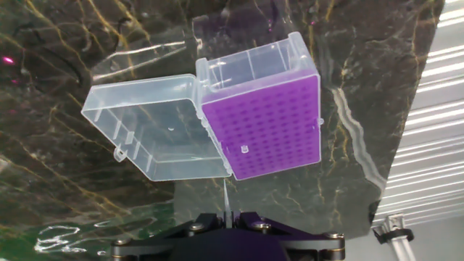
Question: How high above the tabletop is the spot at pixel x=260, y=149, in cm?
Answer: 4.5

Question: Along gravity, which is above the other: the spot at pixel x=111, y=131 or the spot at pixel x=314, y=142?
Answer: spot at pixel x=314, y=142

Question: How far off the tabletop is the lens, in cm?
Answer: 18.7

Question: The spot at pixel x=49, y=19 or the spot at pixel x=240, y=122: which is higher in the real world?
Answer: spot at pixel x=240, y=122

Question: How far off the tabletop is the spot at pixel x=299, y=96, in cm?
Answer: 4.5

